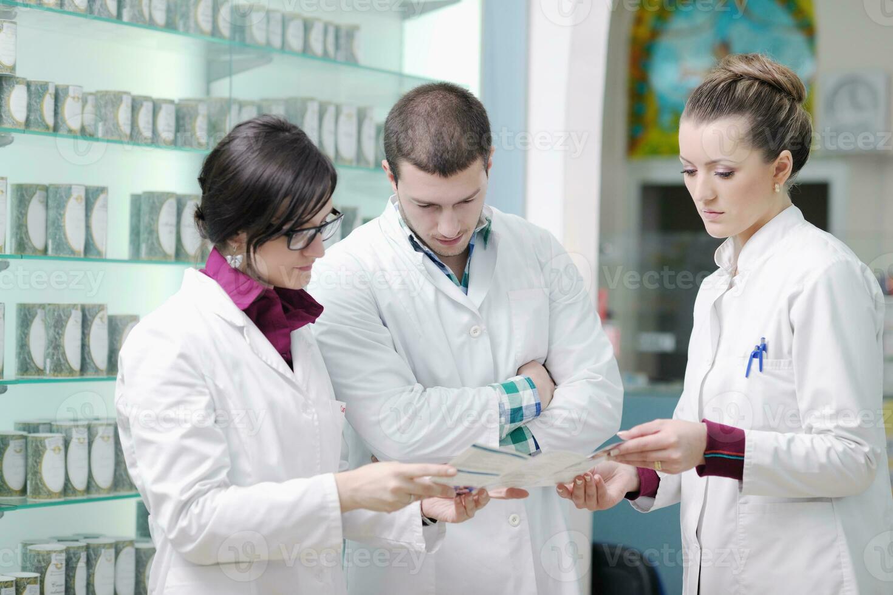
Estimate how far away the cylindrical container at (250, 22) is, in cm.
304.1
